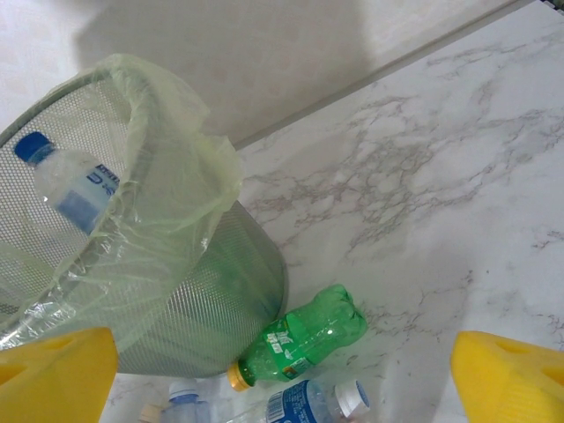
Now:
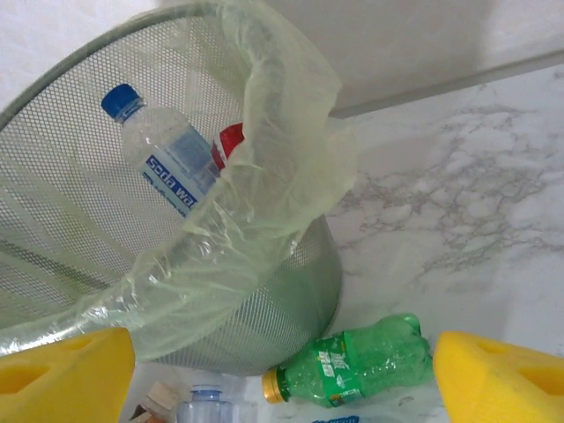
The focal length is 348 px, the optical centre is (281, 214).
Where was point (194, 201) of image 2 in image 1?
hidden
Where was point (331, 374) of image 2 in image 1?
[280, 351]
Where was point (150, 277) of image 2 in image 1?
[69, 273]
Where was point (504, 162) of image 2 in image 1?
[400, 142]
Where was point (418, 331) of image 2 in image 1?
[345, 297]
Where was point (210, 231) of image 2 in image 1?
[107, 232]
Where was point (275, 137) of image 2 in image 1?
[149, 158]
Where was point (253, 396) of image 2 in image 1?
[227, 392]
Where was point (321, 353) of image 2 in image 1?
[269, 335]
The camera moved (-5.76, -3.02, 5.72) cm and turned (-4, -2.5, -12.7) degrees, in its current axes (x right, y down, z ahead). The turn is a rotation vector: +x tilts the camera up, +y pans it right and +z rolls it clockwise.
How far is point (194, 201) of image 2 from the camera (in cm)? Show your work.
In image 1: hidden, so can't triangulate
Estimated depth ~ 31.8 cm
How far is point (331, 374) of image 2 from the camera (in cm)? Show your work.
In image 1: (280, 351)
Lens distortion: small
With the camera's turn undone = (280, 351) rotated by (4, 2.5, 12.7) degrees = (268, 322)
Disparity in x = 268 - 331 = -63 px
Pixels from centre = 268 - 281 = -13 px
Depth = (focal length * move right - pixels from centre * move ahead) / disparity = (348 * (-5.76) - (-13) * 5.72) / (-63) = (-2004.48 - (-74.36)) / (-63) = -1930.12 / (-63) = 30.6 cm
